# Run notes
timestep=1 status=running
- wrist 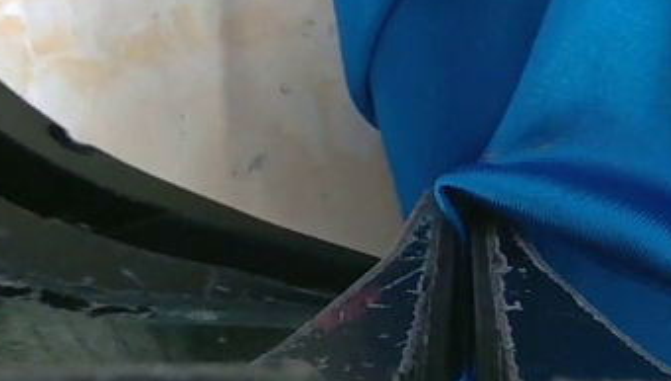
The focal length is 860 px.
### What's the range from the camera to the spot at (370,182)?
~18.3 centimeters

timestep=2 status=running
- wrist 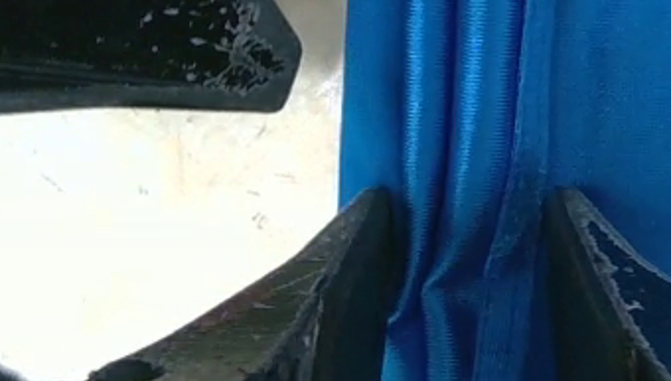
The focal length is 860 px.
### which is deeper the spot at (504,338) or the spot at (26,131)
the spot at (26,131)

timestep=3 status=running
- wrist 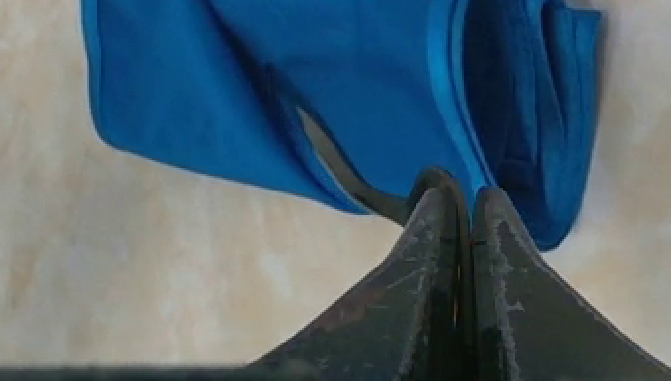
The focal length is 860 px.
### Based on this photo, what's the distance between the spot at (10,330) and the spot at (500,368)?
~51.7 centimeters

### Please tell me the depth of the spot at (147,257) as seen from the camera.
~42.5 centimeters

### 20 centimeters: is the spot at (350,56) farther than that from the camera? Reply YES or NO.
YES

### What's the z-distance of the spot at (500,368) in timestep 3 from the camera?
~7.7 centimeters

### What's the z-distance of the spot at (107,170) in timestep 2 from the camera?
~17.0 centimeters

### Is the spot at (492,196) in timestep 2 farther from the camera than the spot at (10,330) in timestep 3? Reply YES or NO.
NO

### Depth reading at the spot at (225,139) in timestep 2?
~16.3 centimeters

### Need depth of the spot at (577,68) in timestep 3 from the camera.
~22.0 centimeters

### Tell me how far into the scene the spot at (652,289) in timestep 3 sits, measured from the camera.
~21.8 centimeters

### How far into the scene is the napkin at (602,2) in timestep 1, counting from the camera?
~12.2 centimeters

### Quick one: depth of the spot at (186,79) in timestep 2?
~12.4 centimeters

